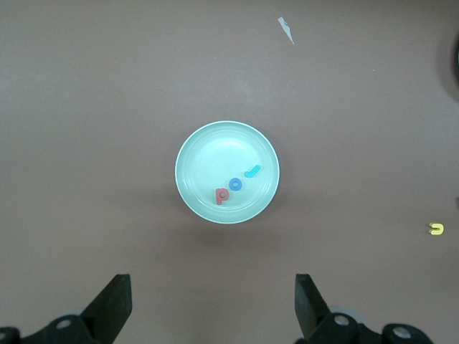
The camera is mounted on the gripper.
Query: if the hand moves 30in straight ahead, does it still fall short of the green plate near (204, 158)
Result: No
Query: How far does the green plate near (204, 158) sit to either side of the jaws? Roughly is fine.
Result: The side offset from the fingertips to the green plate near (204, 158) works out to 4cm left.
